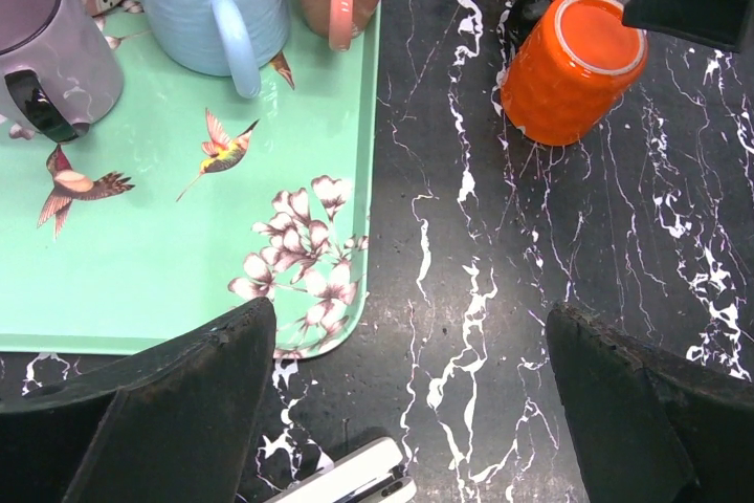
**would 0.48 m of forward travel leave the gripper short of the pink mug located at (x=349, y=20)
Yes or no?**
No.

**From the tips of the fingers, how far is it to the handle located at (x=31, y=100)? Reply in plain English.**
0.253 m, roughly.

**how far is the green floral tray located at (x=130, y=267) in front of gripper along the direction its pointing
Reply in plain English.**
About 0.105 m.

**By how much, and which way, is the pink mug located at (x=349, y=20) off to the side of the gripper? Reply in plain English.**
0.042 m left, approximately.

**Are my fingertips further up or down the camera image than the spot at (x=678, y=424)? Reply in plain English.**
In the camera image, the fingertips appear further up.

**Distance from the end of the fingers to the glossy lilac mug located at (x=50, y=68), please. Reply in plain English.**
approx 0.265 m

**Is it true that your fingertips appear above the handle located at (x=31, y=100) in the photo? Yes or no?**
No.

